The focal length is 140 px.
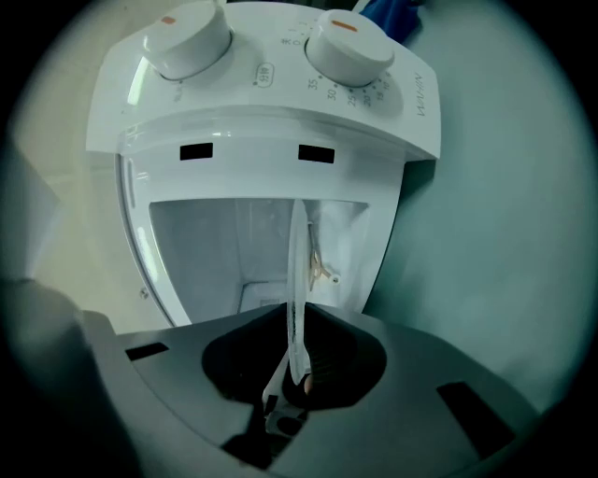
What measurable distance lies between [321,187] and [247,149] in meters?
0.055

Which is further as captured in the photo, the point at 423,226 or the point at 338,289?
the point at 338,289

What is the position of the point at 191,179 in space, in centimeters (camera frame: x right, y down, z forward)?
(-7.2, -3.8, 7.7)

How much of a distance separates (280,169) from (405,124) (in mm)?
82

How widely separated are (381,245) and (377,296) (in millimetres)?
78

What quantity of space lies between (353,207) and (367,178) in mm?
38

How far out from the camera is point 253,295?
0.378 metres

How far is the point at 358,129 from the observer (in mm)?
63

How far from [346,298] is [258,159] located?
0.160 meters

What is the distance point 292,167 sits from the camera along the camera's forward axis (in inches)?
3.40

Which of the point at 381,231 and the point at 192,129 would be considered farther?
the point at 381,231

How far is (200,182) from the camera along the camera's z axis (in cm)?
7.9

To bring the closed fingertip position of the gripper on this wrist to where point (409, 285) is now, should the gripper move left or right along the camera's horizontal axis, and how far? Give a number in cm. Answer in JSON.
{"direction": "right", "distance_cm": 11.5}

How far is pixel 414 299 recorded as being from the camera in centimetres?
10.6

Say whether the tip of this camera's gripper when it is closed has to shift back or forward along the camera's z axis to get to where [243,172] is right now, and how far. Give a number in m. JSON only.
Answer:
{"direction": "back", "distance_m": 0.024}

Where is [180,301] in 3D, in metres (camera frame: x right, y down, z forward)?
(-0.119, 0.065, 0.110)

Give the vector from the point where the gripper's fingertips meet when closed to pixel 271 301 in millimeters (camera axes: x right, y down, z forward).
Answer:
(-73, 133, 275)

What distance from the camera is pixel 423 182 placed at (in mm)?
95

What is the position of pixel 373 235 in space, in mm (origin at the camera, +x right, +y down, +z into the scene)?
(67, -1, 119)

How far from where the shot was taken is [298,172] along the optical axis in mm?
88

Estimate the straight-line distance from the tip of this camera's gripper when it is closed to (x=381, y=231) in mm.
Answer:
101

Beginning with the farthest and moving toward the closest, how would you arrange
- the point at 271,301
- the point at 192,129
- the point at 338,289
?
the point at 271,301 → the point at 338,289 → the point at 192,129

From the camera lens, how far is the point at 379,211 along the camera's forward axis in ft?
0.362

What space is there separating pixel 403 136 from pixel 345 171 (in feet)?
0.143

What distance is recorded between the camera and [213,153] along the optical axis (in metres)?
0.074

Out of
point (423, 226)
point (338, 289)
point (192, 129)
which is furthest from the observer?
point (338, 289)

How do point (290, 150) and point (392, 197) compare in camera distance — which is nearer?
point (290, 150)
